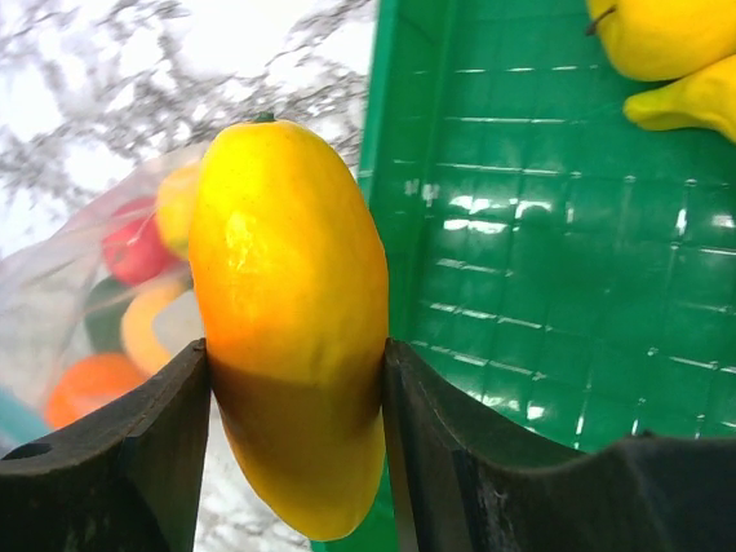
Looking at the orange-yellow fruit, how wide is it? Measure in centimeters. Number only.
4.7
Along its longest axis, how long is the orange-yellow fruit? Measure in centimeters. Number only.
11.6
